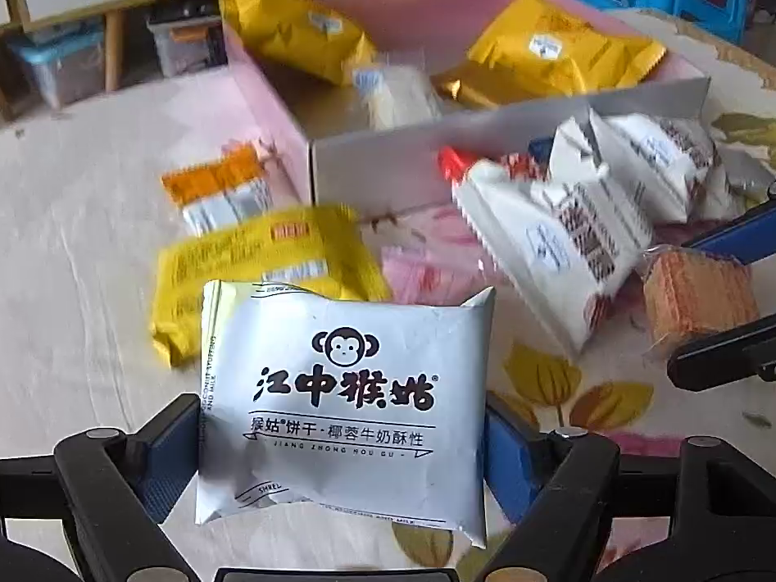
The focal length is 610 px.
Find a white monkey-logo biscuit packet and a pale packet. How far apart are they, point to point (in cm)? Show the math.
White monkey-logo biscuit packet: at (344, 402), depth ≈ 13.0 cm
Pale packet: at (397, 95), depth ≈ 33.4 cm
Gap in the image plane ≈ 12.6 cm
Depth gap = 33.4 - 13.0 = 20.4 cm
Straight-line distance = √(gap in the image plane² + depth gap²) = √(12.6² + 20.4²) = 24.0 cm
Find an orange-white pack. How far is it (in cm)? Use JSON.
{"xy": [225, 197], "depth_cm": 28.7}
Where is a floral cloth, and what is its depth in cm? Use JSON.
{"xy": [12, 279], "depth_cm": 26.2}
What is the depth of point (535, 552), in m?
0.066
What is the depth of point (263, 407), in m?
0.132
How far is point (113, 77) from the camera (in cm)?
112.8
